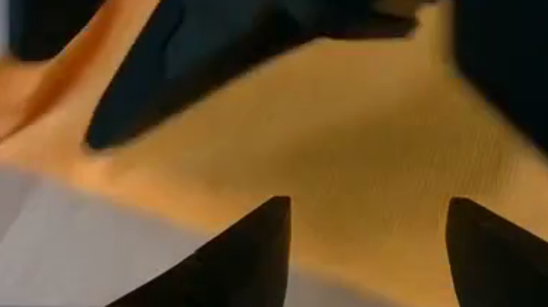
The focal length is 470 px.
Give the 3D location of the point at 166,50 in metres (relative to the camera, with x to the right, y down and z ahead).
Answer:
(-0.021, -0.021, 0.097)

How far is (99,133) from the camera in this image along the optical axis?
4.56 inches

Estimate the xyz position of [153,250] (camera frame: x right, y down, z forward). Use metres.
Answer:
(-0.041, 0.033, 0.168)

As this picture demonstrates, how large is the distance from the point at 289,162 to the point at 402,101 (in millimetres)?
46

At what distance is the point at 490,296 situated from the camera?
79 mm

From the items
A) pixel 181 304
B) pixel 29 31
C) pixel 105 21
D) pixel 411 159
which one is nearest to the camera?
pixel 181 304

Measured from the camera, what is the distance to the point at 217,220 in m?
0.17

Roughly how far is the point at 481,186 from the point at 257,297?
107mm

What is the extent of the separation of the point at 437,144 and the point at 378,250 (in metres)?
0.04

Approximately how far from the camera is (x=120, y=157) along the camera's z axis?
0.575 ft

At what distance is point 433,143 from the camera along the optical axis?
15.9cm

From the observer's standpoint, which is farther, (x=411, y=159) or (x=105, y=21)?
(x=105, y=21)

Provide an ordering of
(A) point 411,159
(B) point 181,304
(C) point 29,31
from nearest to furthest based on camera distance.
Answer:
1. (B) point 181,304
2. (C) point 29,31
3. (A) point 411,159

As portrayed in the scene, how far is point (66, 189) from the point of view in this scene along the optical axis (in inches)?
7.07

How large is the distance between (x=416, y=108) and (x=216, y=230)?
8.2cm

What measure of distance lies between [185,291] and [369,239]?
4.00 inches

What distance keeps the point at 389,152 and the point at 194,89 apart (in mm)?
81

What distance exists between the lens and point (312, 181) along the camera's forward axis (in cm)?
16.4

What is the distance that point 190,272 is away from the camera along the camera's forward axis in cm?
7.0

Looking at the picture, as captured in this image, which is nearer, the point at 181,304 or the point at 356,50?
the point at 181,304

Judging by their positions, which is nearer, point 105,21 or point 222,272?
point 222,272

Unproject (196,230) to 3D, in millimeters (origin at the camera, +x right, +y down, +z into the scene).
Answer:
(-26, 26, 167)

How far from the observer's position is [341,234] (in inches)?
6.20
